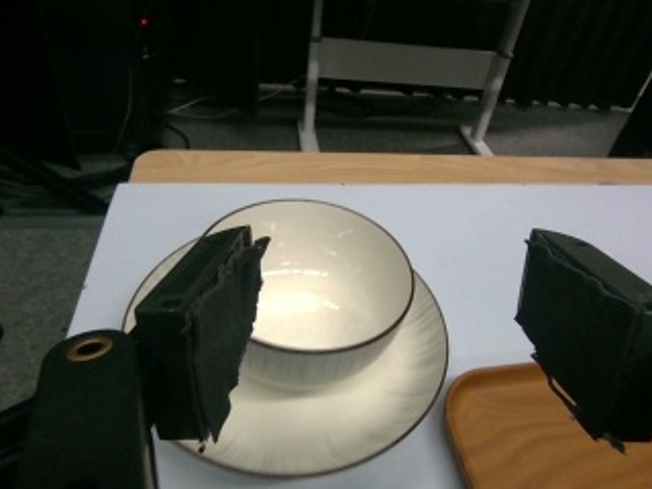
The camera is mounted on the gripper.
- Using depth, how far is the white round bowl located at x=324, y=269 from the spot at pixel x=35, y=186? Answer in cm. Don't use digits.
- One hundred thirty-six centimetres
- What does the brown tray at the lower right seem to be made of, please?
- It seems to be made of wood.
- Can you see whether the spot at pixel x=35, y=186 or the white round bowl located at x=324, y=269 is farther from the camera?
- The spot at pixel x=35, y=186
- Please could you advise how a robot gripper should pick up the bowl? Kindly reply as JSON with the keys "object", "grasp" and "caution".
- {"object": "bowl", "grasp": "Place one jaw inside and one outside the rim, close gently, then lift straight up.", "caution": "It may be breakable, so use light force and avoid knocking the plate beneath it."}
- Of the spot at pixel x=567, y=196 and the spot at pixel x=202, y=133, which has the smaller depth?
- The spot at pixel x=567, y=196
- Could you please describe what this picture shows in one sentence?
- A cream bowl with a dark rim sits on a matching plate on a white-covered table, beside part of a brown tray, with the black jaws of a gripper in the foreground.
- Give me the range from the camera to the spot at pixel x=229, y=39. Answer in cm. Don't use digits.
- One hundred fifty-nine centimetres
